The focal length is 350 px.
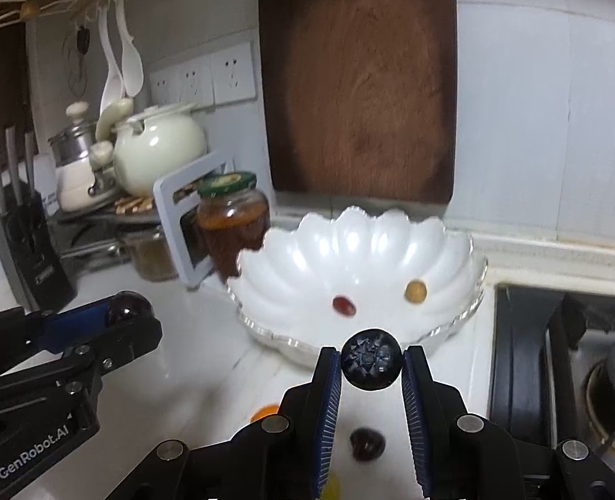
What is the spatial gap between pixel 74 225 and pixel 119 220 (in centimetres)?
33.1

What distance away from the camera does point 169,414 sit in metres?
0.311

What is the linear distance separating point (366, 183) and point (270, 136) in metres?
0.161

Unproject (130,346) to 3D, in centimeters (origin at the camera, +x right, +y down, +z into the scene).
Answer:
(-8.3, 4.2, 14.4)

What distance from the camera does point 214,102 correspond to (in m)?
0.549

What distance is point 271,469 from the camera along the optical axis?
6.7 centimetres

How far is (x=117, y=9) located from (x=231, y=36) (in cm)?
21.8

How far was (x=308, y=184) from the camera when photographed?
51.2cm

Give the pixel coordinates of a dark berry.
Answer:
(372, 366)

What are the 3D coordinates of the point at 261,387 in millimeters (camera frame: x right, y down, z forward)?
(-49, 134, 332)

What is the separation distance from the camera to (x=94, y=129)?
52.6 centimetres

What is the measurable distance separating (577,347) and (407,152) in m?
0.307

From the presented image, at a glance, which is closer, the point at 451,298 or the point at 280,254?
the point at 451,298

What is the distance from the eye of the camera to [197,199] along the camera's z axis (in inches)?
19.61

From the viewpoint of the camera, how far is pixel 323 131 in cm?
46.4

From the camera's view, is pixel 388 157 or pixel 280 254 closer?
pixel 388 157

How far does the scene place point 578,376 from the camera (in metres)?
0.249

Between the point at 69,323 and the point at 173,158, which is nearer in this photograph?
the point at 69,323
